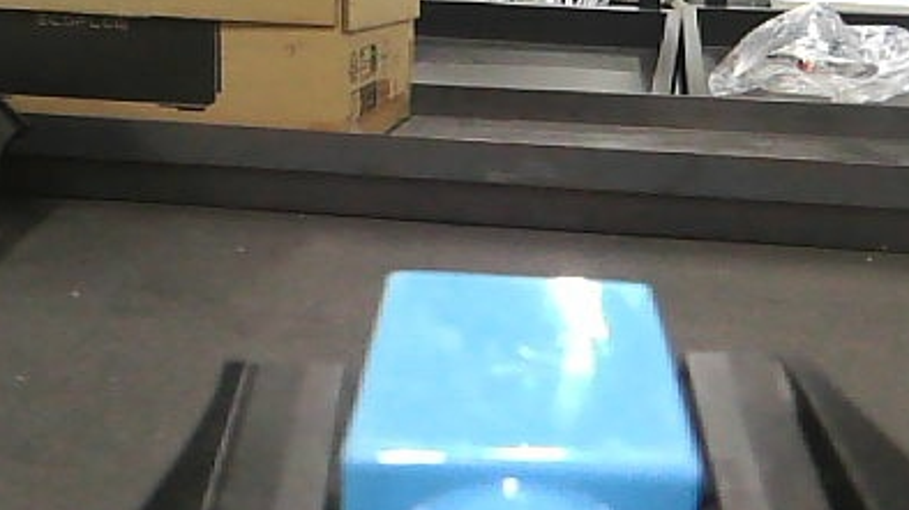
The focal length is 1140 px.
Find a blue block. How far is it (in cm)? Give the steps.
Location: (522, 455)
Opposite edges: (342, 497), (697, 497)
Size in pixels = 697 - 342 = 355 px
Actual size ≈ 2.8 cm
Depth = focal length · actual size / size in pixels = 1140 · 2.8 / 355 = 9.0 cm
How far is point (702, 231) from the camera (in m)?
0.917
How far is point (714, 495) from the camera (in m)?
0.090
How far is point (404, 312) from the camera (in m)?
0.109
